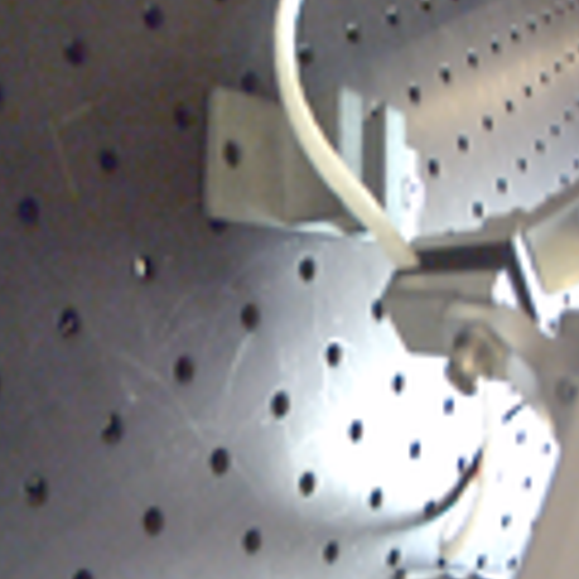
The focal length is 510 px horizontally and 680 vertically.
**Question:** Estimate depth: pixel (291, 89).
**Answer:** about 5.2 inches

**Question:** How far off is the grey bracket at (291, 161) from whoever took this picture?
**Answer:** about 6.1 inches

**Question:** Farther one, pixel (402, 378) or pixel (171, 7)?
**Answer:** pixel (402, 378)

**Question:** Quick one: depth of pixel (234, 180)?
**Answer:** about 5.8 inches

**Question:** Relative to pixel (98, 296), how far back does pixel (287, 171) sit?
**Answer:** about 1.1 inches

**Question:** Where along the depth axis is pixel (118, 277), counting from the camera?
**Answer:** about 5.1 inches

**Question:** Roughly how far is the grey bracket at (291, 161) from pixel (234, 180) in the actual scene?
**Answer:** about 0.8 inches

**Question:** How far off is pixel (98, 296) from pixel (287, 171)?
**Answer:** about 2.5 inches

